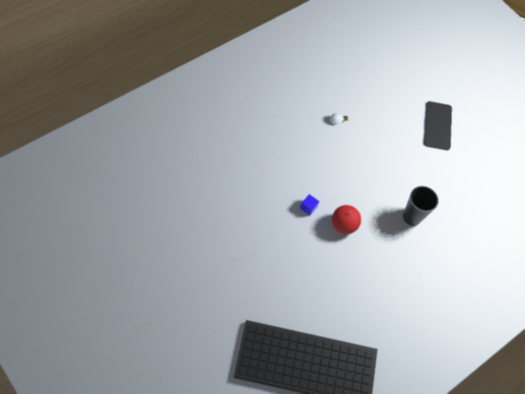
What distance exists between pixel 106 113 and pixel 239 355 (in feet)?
2.340

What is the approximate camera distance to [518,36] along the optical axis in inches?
79.51

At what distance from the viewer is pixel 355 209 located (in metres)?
1.633

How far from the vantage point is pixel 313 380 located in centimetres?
148.0

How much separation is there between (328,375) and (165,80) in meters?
0.874

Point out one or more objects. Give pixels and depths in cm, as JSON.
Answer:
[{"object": "cube", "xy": [309, 204], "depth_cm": 165.9}, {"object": "phone", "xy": [438, 125], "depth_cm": 183.3}]

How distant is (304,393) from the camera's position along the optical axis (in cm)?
147.7

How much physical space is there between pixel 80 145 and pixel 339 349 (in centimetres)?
80.1

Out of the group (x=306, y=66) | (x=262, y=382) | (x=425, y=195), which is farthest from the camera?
(x=306, y=66)

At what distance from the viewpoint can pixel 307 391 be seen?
4.826ft

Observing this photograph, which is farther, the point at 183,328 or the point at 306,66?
the point at 306,66

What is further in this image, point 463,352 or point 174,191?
point 174,191

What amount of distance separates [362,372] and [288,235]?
1.188ft

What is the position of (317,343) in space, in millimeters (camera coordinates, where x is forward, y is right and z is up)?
(1518, 121, -324)

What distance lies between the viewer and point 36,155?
5.533 ft

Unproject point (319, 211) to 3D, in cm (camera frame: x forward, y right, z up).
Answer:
(169.0, 14.0, -3.5)

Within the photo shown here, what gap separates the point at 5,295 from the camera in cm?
151.8

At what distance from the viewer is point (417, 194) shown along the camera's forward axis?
1.662m
